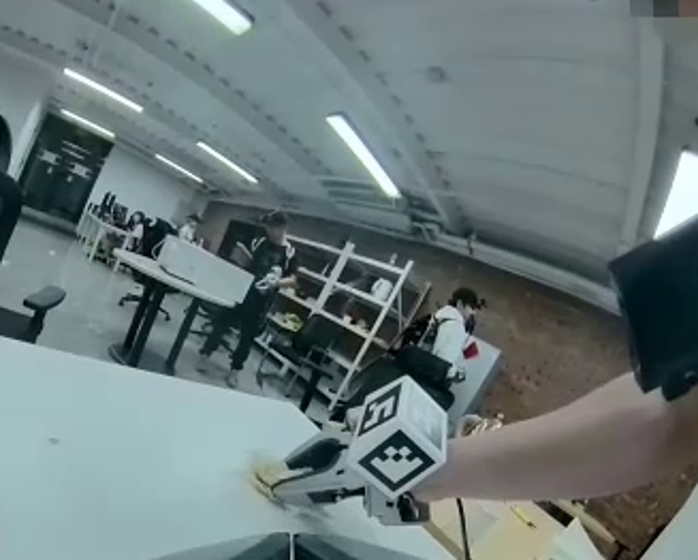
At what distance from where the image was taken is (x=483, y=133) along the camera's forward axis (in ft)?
8.83

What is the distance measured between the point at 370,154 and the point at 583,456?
124.69 inches

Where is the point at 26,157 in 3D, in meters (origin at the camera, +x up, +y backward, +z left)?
(2.603, -4.071, 5.264)

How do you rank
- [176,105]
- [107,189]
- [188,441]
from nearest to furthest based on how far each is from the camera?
[188,441] < [176,105] < [107,189]

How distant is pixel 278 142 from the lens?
4152 millimetres

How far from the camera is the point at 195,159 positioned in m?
5.38

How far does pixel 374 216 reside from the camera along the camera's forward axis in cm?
477.8

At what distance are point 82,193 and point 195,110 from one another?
8.954 feet

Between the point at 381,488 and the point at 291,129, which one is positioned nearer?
the point at 381,488

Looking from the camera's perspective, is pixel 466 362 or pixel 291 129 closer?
pixel 466 362

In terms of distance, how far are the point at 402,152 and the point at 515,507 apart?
305.3cm

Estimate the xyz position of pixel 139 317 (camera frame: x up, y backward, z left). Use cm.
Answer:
(-22.5, -229.6, 168.6)

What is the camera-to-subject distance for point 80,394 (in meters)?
0.29

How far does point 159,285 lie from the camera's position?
201.0cm

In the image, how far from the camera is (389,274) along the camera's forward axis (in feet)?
13.66

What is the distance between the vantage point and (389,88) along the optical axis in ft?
9.02

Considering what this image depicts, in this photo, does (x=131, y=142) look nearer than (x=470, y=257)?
No

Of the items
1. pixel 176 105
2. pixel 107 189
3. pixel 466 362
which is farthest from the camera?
pixel 107 189

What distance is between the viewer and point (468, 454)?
0.28 m

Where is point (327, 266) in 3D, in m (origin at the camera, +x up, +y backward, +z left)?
(0.202, -4.710, 0.297)

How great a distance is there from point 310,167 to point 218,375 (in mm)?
3079

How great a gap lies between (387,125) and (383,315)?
198.0cm

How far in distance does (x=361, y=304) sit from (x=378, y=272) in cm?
46.6
